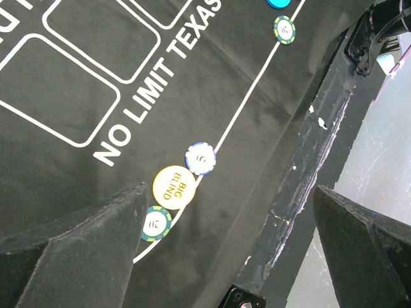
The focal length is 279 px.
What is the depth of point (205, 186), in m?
0.343
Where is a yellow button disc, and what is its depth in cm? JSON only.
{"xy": [174, 187], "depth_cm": 32.1}
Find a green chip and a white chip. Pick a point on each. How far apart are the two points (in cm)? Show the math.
Green chip: pixel (158, 223), depth: about 31.3 cm
White chip: pixel (200, 158), depth: about 33.8 cm
Difference across the image: about 8.5 cm
Depth difference = 33.8 - 31.3 = 2.5 cm
Distance = sqrt(difference across the image^2 + depth difference^2) = sqrt(8.5^2 + 2.5^2) = 8.9 cm
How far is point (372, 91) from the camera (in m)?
0.512
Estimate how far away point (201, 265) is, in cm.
34.5
